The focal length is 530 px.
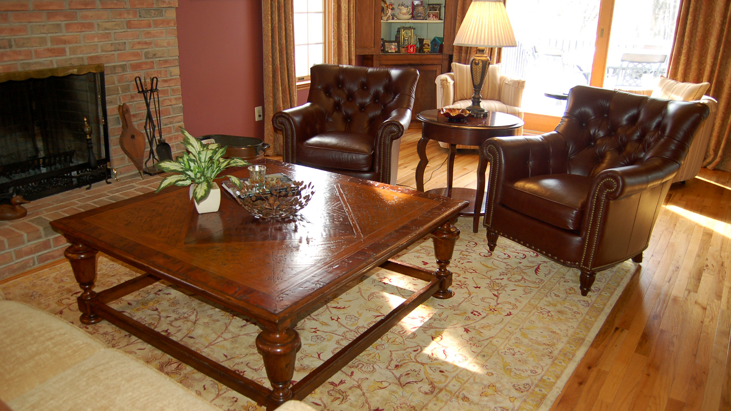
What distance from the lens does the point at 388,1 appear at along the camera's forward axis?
6227 mm

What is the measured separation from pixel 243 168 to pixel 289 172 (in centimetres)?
28

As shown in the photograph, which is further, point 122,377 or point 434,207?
point 434,207

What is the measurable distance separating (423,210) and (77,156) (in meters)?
2.42

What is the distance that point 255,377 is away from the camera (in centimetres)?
201

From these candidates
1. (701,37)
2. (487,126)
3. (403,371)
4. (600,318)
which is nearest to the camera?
(403,371)

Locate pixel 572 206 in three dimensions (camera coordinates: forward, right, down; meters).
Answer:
(2.60, 1.01, 0.00)

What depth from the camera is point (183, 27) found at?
4.02 m

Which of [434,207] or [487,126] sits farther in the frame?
[487,126]

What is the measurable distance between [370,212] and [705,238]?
2.37 meters

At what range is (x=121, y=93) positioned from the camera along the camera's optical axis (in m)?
3.60

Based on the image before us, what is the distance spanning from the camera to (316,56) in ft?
18.6

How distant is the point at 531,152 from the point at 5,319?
2565 mm

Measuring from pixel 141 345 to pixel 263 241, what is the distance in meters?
0.72

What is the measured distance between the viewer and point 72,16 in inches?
126

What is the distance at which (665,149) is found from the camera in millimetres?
2760

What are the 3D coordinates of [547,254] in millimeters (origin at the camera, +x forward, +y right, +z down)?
(2771, 943, 256)

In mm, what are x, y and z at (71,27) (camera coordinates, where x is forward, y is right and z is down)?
(3219, -1771, -1070)

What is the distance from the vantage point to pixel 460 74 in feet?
18.0

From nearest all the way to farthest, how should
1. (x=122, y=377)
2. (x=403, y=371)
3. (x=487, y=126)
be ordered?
1. (x=122, y=377)
2. (x=403, y=371)
3. (x=487, y=126)

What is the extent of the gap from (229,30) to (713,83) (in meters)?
4.24

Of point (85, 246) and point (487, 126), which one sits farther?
point (487, 126)

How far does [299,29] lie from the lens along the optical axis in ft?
17.5
